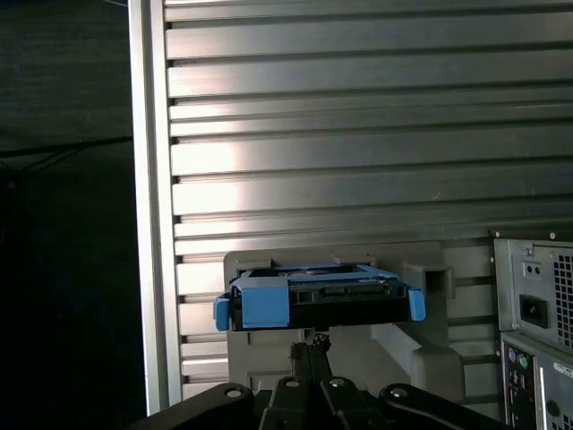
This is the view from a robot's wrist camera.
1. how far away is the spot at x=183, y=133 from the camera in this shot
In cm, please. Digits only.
35.4
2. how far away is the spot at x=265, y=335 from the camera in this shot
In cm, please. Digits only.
33.4
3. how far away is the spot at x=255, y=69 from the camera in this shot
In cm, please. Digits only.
35.6
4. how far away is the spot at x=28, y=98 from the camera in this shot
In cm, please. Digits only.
113.8
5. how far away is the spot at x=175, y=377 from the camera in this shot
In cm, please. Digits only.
34.6
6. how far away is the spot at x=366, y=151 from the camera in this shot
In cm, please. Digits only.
35.6
